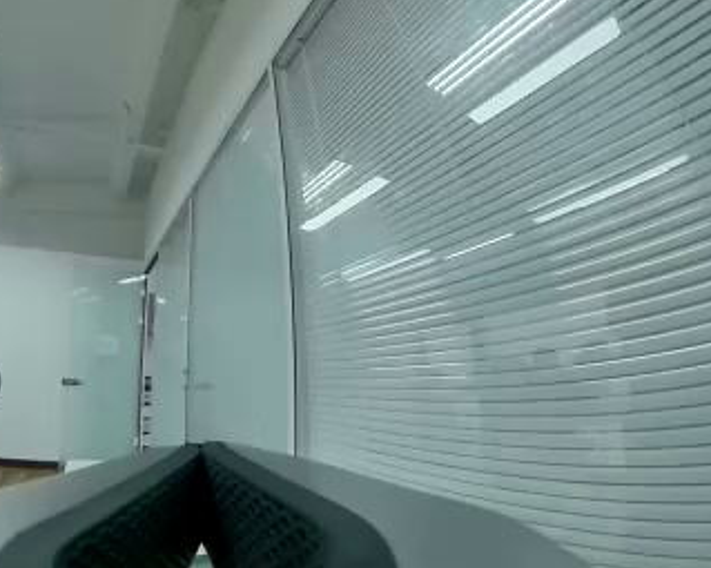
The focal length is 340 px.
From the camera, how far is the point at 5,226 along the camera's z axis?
235.4 cm

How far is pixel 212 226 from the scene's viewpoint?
5.147ft

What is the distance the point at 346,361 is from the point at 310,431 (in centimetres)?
23.8

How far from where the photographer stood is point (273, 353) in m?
1.02

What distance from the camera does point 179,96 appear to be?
91.78 inches

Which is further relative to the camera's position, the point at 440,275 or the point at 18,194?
the point at 18,194

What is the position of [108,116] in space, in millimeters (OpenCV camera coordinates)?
(-2107, -1577, 2257)

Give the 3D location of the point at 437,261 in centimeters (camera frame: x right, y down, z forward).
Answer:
(14.5, -3.8, 62.5)

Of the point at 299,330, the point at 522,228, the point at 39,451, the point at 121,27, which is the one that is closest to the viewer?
the point at 522,228

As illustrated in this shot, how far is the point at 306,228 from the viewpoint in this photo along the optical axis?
952 millimetres

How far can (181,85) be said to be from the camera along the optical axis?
2.24m

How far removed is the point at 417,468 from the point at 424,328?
9.83 inches

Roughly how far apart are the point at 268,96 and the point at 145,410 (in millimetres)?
3295

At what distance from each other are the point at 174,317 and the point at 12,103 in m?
2.50

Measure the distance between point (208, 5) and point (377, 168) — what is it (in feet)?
6.66

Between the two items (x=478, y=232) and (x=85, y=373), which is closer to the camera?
(x=478, y=232)

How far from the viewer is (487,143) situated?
0.55m

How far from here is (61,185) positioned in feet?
9.59

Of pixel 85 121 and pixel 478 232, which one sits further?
pixel 85 121

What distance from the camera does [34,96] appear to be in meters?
1.69

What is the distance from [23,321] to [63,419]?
1.17 m

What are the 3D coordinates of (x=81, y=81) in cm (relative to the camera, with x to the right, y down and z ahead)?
(-202.3, -169.2, 179.3)

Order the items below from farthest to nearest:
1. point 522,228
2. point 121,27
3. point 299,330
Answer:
point 121,27, point 299,330, point 522,228
